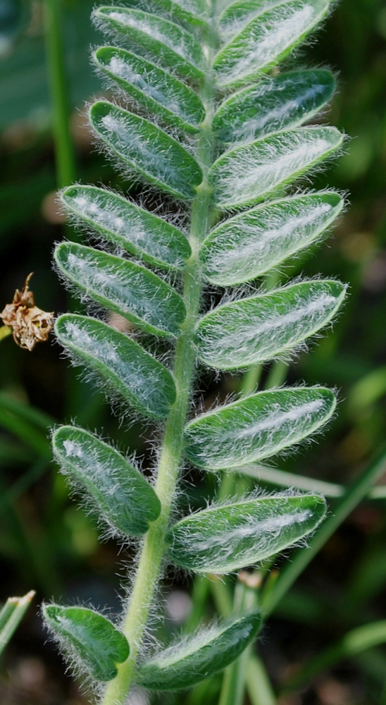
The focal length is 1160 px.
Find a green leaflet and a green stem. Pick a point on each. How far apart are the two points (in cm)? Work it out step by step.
Green leaflet: pixel (243, 532), depth ≈ 11.1 cm
Green stem: pixel (173, 436), depth ≈ 11.9 cm
Offset across the image ≈ 1.1 cm
Depth offset = 11.9 - 11.1 = 0.8 cm
Distance = sqrt(offset across the image^2 + depth offset^2) = sqrt(1.1^2 + 0.8^2) = 1.4 cm
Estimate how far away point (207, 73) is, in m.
0.132
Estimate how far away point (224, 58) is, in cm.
13.0
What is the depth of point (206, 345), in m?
0.119
